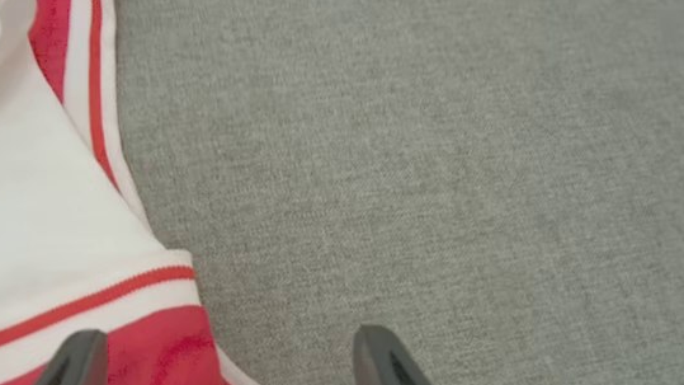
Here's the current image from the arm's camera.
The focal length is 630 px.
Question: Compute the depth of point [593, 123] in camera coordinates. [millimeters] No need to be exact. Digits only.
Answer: 206

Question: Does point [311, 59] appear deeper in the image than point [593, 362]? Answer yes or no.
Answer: yes

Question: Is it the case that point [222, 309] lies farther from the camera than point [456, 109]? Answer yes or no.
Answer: no

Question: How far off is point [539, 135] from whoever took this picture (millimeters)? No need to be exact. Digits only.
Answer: 200

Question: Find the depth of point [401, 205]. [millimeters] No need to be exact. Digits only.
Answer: 176

